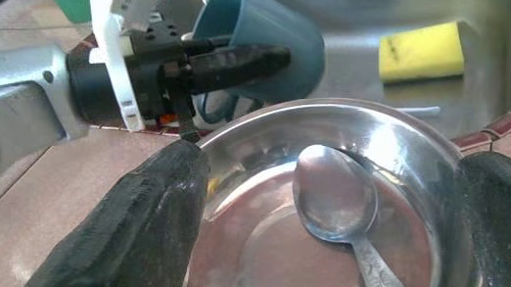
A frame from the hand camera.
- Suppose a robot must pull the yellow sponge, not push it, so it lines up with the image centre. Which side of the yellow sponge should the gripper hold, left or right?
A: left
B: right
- A: left
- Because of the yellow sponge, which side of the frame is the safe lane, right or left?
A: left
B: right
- A: left
